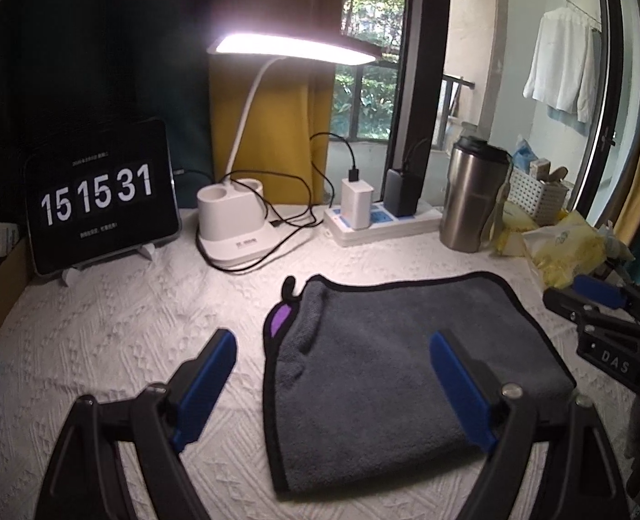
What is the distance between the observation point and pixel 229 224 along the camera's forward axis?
35.1 cm

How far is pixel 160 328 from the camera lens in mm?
243

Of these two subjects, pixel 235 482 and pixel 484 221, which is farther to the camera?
pixel 484 221

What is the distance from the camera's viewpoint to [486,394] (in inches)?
2.63

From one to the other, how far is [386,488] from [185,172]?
16.99 inches

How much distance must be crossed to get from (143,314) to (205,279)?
0.09 metres

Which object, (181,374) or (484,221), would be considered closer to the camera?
(181,374)

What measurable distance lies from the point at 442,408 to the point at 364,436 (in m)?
0.06

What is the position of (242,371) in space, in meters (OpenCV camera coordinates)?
(-0.066, 0.094, 0.219)

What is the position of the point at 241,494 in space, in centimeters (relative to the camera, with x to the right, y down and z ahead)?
(-5.5, 15.8, 13.5)

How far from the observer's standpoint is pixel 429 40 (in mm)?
372

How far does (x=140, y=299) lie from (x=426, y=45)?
604mm

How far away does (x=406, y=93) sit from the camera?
0.46 metres

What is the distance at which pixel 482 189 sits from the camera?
32.1 cm

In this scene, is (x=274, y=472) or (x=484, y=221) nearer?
(x=274, y=472)

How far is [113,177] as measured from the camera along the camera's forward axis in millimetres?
297

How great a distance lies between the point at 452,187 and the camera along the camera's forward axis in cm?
35.3
